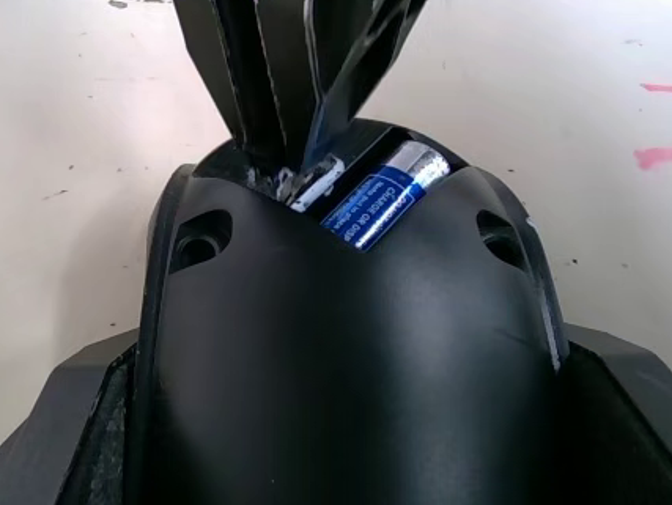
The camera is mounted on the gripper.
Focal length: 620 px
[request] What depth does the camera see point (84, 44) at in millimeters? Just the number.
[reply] 133
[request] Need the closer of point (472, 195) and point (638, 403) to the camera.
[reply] point (638, 403)
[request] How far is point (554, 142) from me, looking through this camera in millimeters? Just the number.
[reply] 133
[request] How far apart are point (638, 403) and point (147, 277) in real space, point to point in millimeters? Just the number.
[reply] 61
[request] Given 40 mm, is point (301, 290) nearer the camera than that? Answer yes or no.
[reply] no
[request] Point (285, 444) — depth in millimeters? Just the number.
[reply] 67
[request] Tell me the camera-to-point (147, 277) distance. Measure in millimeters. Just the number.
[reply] 82
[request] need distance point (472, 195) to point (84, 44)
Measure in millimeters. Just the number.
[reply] 94
